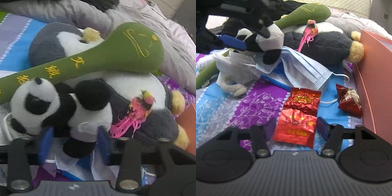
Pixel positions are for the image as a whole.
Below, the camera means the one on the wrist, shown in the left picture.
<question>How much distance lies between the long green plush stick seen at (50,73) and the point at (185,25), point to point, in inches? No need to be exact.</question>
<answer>81 inches</answer>
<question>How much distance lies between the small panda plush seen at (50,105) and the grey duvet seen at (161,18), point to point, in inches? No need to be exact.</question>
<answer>41 inches</answer>
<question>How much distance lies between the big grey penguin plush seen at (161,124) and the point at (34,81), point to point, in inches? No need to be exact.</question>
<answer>8 inches</answer>
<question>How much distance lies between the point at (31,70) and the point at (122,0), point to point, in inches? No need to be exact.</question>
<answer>32 inches</answer>
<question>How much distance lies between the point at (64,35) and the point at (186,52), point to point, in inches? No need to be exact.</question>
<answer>31 inches</answer>
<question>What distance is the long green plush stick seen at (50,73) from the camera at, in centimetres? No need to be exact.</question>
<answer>22 centimetres</answer>
